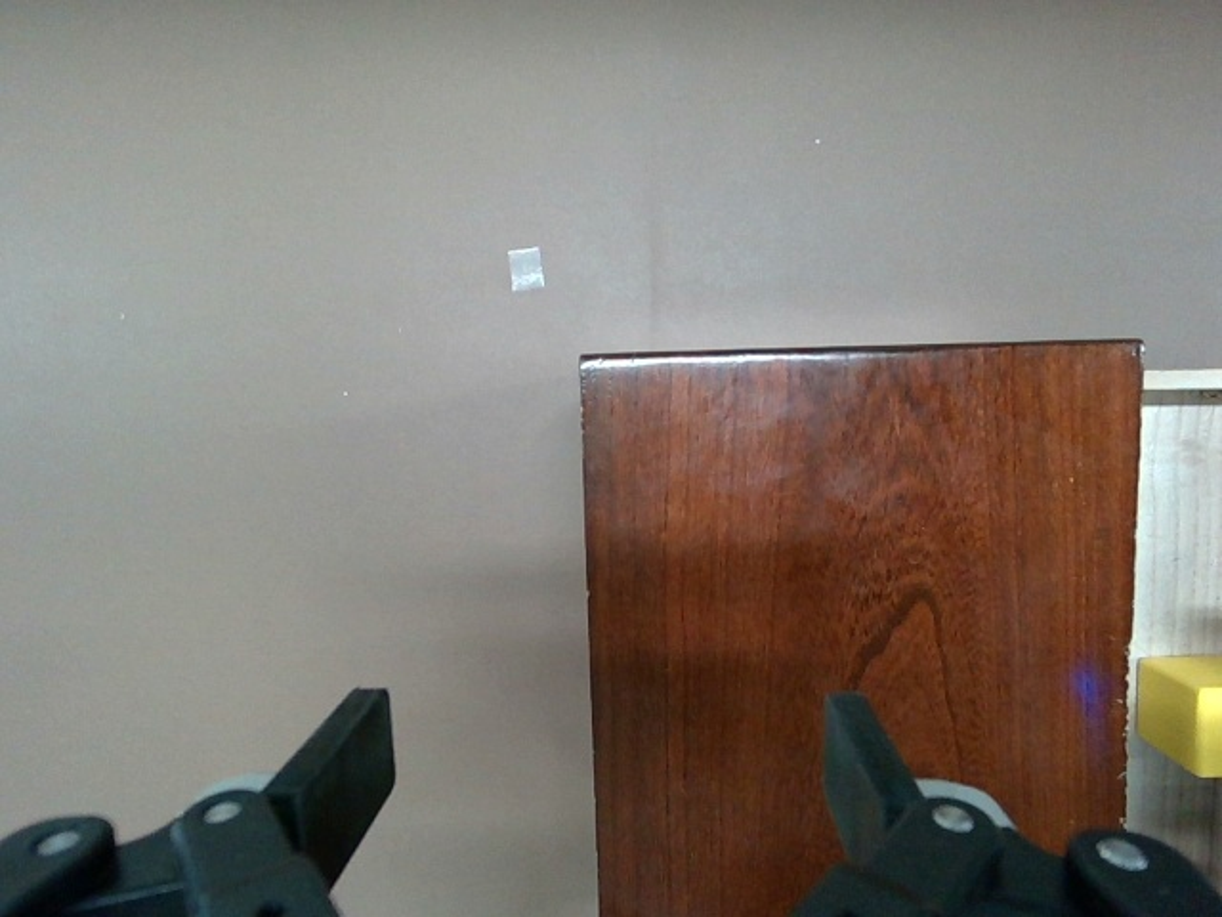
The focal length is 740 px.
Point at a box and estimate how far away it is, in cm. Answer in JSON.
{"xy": [860, 612], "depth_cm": 34.8}
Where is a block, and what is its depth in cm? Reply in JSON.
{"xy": [1182, 711], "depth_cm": 40.5}
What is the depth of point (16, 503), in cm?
58.2
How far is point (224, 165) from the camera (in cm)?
55.0
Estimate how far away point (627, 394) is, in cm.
34.4
